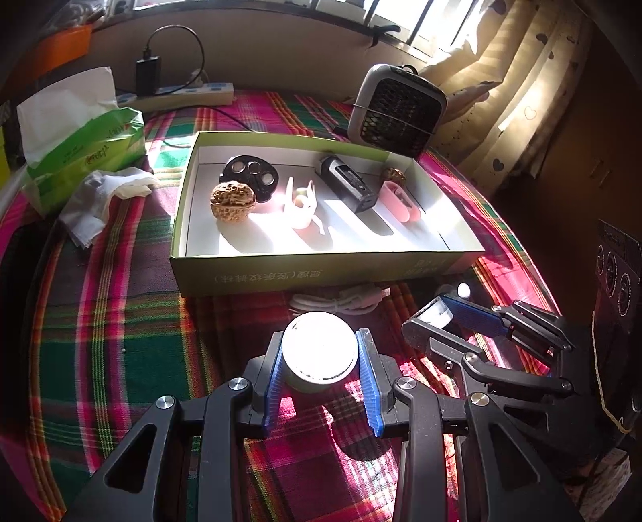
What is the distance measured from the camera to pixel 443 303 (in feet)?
0.495

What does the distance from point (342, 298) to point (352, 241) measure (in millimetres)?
58

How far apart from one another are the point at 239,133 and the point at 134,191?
4.08 inches

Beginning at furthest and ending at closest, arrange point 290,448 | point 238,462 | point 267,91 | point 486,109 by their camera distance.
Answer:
point 486,109 → point 267,91 → point 290,448 → point 238,462

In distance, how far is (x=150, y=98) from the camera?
0.240 meters

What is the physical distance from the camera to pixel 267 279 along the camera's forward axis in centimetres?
13.1

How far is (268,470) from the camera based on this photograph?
8.9 centimetres

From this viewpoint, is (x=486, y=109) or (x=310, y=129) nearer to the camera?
(x=310, y=129)

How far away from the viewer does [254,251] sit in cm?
15.8

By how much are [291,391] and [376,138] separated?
12.06 inches

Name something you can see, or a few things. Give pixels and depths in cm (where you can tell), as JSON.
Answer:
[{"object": "crumpled tissue", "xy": [104, 196]}, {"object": "small fan", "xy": [395, 110], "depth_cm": 25.4}, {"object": "round white-lidded container", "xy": [318, 356], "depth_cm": 10.0}, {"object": "power strip", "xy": [193, 92], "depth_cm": 26.9}, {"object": "green tissue pack", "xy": [84, 147]}]

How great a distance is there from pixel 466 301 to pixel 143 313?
0.667ft

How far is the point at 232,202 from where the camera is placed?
15.0cm

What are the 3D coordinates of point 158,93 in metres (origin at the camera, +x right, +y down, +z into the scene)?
(-0.260, -0.289, 0.252)

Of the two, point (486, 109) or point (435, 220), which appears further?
point (486, 109)

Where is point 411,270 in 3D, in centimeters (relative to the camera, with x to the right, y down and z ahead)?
(6.6, -0.2, 17.2)

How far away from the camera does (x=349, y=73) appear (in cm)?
45.6

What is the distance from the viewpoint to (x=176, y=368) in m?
0.105
